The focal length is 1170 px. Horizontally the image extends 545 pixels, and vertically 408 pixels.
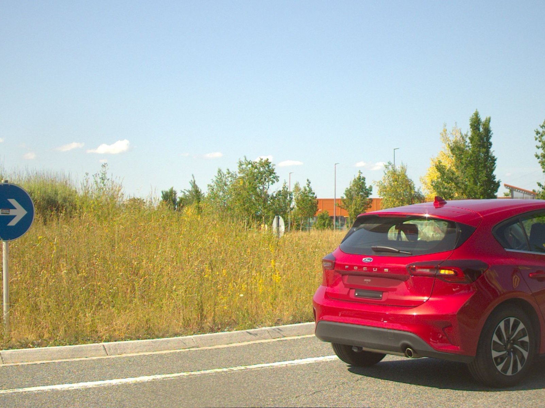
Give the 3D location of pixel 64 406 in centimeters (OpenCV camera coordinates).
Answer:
(-148, 144, 834)

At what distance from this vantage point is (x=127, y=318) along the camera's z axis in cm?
1189

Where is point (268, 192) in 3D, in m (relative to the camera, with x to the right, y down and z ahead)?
(-0.27, -0.73, 76.15)

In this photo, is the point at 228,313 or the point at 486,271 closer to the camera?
the point at 486,271

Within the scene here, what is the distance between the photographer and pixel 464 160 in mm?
65904

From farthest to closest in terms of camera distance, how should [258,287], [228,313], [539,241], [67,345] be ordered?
[258,287] → [228,313] → [67,345] → [539,241]

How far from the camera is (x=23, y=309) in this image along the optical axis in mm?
12779

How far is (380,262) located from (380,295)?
25 cm

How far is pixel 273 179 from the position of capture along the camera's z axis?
248 feet

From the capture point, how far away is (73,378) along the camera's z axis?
31.5ft

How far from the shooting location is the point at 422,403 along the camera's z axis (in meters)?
8.47

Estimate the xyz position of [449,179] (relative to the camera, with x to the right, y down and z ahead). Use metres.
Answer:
(10.03, -1.39, 66.09)

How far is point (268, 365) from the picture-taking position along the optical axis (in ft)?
34.1

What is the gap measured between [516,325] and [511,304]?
282mm

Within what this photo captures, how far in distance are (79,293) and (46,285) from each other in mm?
1039

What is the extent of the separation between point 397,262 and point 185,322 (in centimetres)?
420

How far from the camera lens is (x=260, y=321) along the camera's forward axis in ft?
42.2

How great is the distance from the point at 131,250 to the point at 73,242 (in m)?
1.16

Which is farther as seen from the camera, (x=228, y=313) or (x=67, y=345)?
(x=228, y=313)

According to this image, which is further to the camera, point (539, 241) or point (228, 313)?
point (228, 313)

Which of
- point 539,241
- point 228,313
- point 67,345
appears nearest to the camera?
point 539,241

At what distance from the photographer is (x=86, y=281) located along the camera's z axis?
14.3 meters

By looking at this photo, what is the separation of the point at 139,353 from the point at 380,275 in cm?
332
